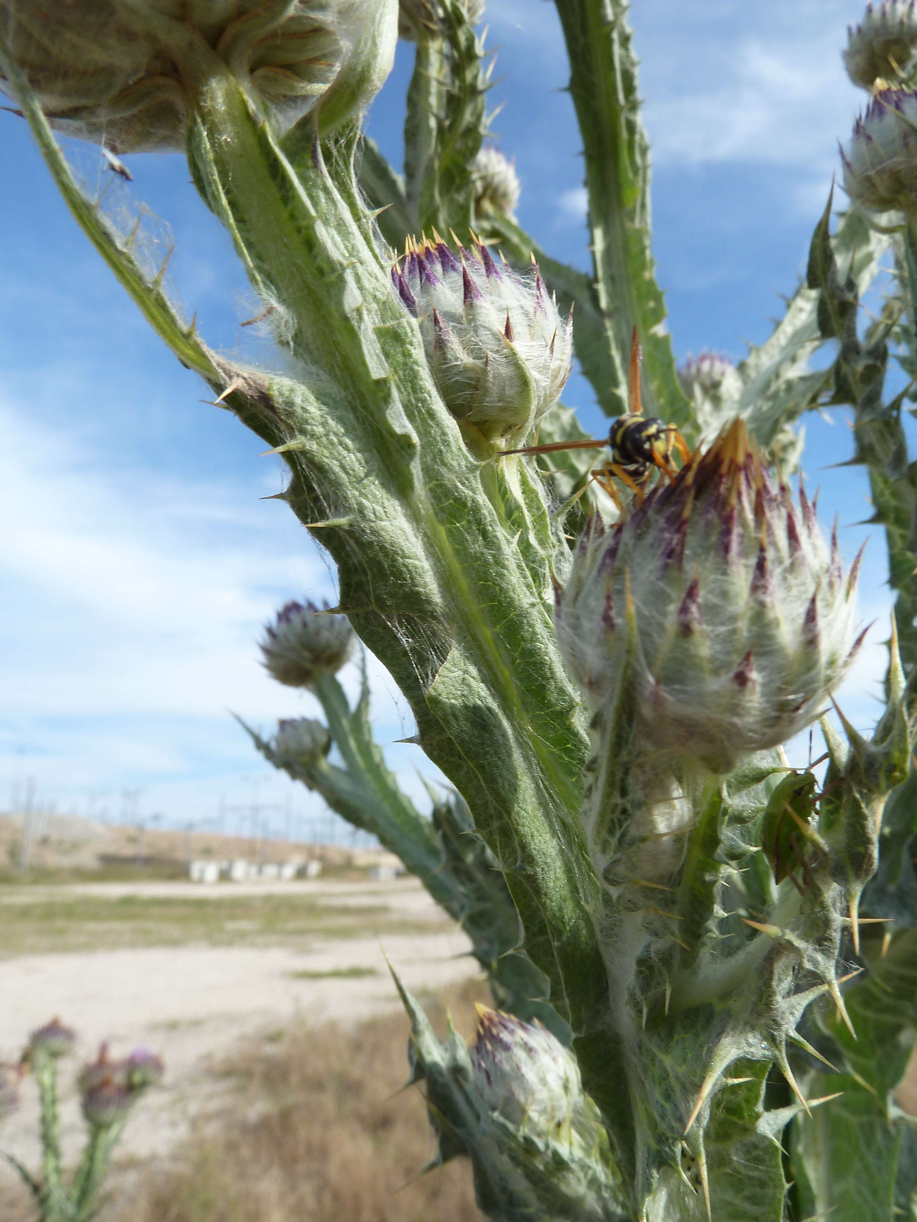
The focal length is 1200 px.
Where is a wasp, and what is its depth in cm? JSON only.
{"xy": [629, 441], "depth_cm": 11.7}
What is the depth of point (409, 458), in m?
0.110
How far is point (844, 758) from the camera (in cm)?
10.7
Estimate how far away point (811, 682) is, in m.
0.096
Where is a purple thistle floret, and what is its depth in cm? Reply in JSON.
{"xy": [711, 609], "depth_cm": 9.5}
